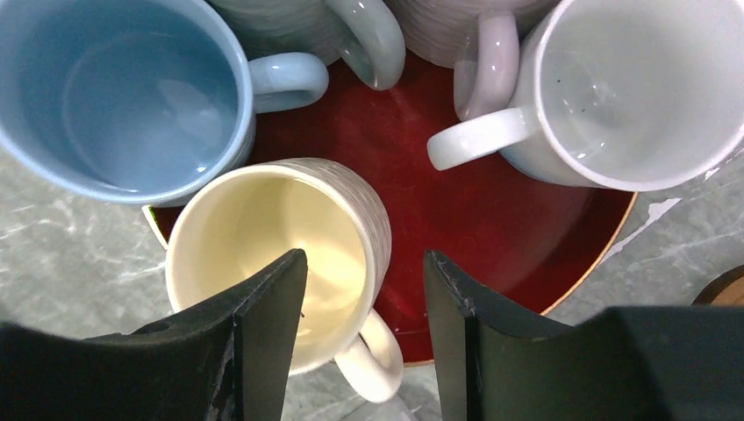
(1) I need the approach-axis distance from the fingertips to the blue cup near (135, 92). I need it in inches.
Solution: 4.1 in in the pointing direction.
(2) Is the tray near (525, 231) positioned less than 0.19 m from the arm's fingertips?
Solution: Yep.
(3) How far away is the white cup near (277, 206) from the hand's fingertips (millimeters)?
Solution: Around 97 mm, I'd say.
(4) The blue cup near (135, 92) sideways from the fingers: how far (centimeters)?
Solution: 13.1 cm left or so.
